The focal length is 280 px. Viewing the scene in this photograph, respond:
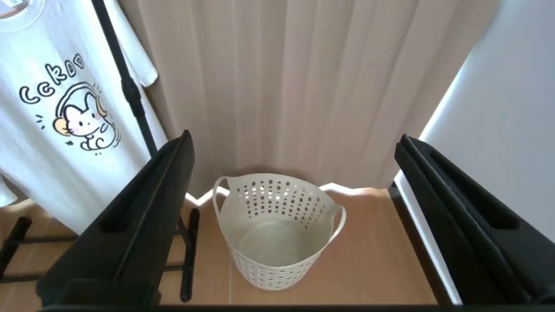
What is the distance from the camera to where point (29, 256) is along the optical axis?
110.7 centimetres

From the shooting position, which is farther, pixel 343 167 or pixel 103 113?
pixel 343 167

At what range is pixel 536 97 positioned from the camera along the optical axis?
2.337 ft

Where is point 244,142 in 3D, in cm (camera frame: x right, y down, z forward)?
(-12.6, -5.6, 113.2)

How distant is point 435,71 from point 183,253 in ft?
3.824

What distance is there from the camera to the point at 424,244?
3.768 feet

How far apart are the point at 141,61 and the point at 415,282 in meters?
1.268

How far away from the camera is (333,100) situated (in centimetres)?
102.3

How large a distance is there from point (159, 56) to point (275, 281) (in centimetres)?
81.4

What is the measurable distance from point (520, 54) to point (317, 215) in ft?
2.602

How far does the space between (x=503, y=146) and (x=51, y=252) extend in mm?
1651

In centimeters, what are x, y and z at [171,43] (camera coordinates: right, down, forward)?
(-30.7, -33.2, 82.3)

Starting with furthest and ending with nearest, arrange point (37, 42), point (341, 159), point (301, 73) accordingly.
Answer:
point (341, 159)
point (301, 73)
point (37, 42)

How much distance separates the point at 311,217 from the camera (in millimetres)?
1142

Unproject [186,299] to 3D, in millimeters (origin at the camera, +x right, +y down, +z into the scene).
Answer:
(-326, 521, 1019)

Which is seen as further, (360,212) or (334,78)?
(360,212)

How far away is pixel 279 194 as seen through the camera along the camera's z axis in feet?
3.832

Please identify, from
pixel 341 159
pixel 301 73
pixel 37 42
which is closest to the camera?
pixel 37 42

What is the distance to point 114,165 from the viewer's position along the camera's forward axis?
2.733ft

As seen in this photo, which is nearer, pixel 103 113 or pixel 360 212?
pixel 103 113

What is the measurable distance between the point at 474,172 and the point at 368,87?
1.465 feet

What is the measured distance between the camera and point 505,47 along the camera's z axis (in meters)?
0.794

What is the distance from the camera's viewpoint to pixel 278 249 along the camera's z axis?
1185 millimetres
